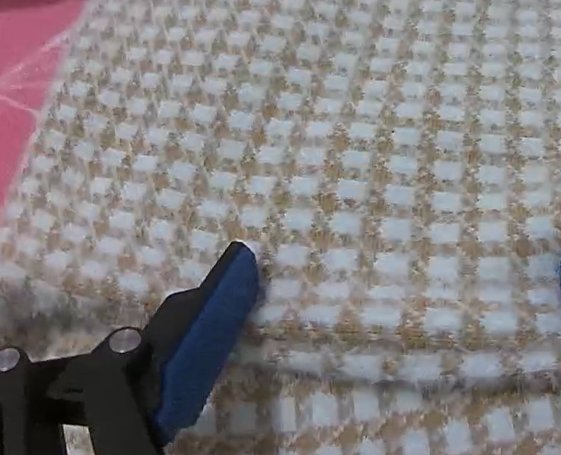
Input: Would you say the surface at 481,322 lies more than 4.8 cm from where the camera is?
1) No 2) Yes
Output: 2
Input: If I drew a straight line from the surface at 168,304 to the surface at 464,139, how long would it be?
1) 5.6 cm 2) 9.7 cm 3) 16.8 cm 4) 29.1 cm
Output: 2
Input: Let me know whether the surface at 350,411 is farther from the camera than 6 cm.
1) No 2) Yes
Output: 2
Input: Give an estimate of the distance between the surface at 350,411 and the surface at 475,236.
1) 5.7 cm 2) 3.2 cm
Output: 1
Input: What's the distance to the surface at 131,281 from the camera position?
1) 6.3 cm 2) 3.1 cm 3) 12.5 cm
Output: 3
